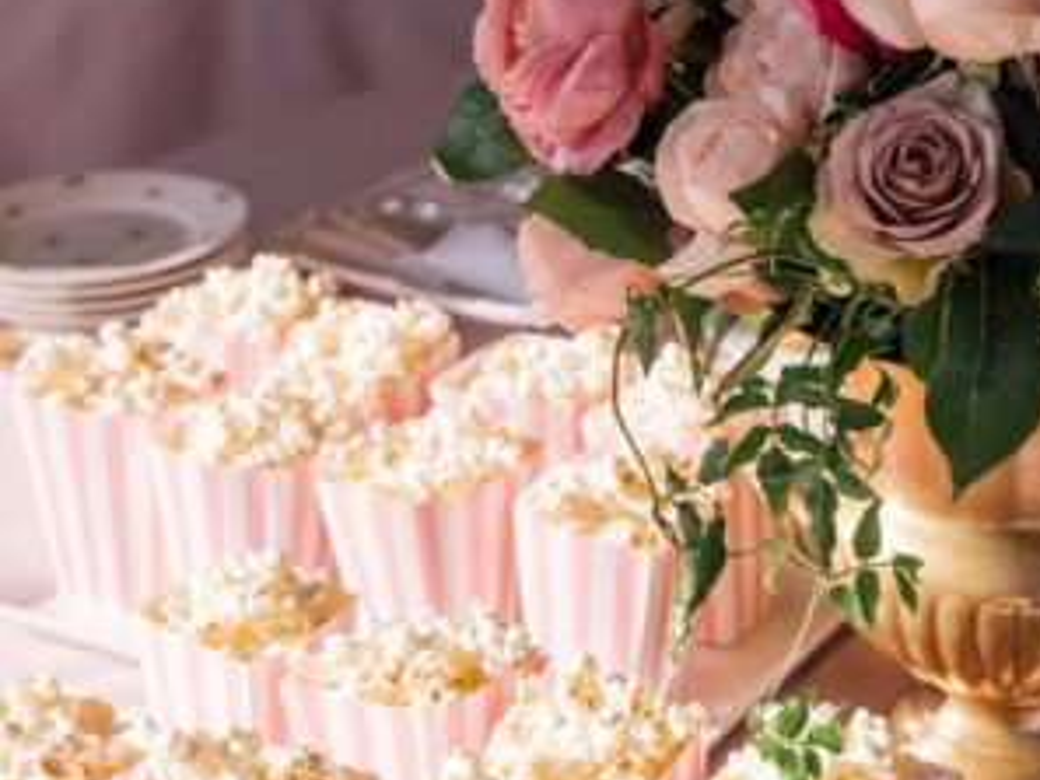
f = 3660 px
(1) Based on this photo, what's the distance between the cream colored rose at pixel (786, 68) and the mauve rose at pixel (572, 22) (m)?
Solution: Around 0.062 metres
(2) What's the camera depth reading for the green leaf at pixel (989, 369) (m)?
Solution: Around 1.014 metres
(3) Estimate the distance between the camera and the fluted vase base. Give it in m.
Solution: Around 1.175 metres
